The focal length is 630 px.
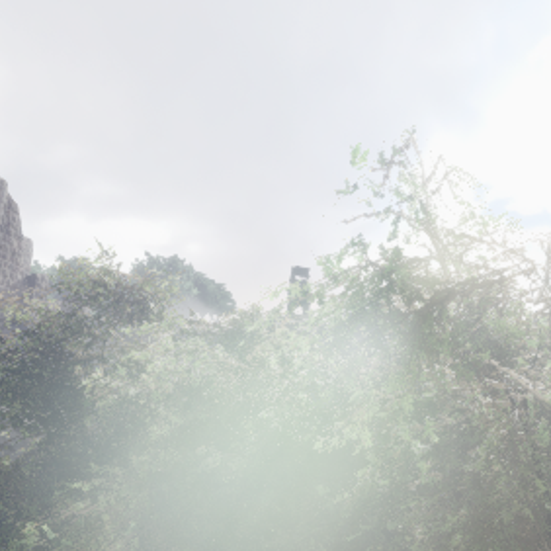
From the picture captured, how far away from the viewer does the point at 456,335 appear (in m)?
2.80

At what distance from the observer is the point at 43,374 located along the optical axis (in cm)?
1067

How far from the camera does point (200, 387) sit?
682 centimetres

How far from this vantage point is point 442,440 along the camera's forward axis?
13.8 ft

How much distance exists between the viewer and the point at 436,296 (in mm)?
2938

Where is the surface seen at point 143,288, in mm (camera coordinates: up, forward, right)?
(-261, 11361, -2049)

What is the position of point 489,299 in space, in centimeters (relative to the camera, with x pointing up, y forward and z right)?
(-14, 319, 117)

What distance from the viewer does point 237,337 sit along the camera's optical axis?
43.0 feet

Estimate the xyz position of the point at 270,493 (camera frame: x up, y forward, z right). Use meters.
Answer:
(-2.06, 5.92, 0.03)

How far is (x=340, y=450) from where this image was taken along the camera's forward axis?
6.50 m

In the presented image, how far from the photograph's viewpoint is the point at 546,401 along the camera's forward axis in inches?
135

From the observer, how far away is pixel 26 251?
160ft
